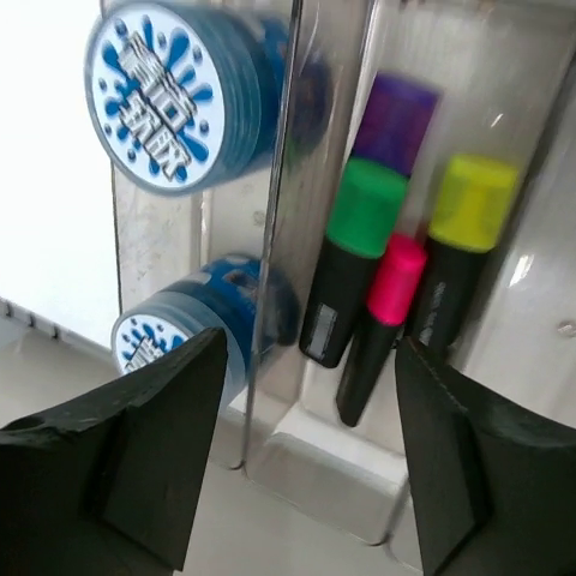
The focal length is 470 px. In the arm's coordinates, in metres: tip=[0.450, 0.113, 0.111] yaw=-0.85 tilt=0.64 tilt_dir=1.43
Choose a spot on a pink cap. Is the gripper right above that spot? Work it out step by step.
Pink cap: pixel (393, 291)
Spot straight below the gripper: (379, 277)
Offset right in the picture ≈ 0.006 m
Offset up in the picture ≈ -0.005 m
Picture right, in the arm's axes = (cos(yaw), sin(yaw)) = (cos(-0.85), sin(-0.85)) = (0.660, -0.751)
Picture up, in the arm's axes = (-sin(yaw), cos(yaw)) = (0.751, 0.660)
Move = offset right × picture right + offset up × picture up = 0.006 × (0.660, -0.751) + (-0.005) × (0.751, 0.660) = (0.000, -0.008) m
Goal = tip + move = (0.450, 0.113) + (0.000, -0.008) = (0.450, 0.105) m
Length of the move = √(0.000² + (-0.008)²) = 0.008 m
Lined up (within 0.02 m)? 0.008 < 0.02, so yes
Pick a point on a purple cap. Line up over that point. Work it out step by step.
Purple cap: pixel (401, 107)
Spot straight below the gripper: (379, 277)
Offset right in the picture ≈ 0.003 m
Offset up in the picture ≈ 0.068 m
Picture right, in the arm's axes = (cos(yaw), sin(yaw)) = (cos(-0.85), sin(-0.85)) = (0.660, -0.751)
Picture up, in the arm's axes = (-sin(yaw), cos(yaw)) = (0.751, 0.660)
Move = offset right × picture right + offset up × picture up = 0.003 × (0.660, -0.751) + 0.068 × (0.751, 0.660) = (0.053, 0.043) m
Goal = tip + move = (0.450, 0.113) + (0.053, 0.043) = (0.503, 0.156) m
Length of the move = √(0.053² + 0.043²) = 0.068 m
Lined up to begin with (within 0.02 m)? 0.068 ≥ 0.02, so no
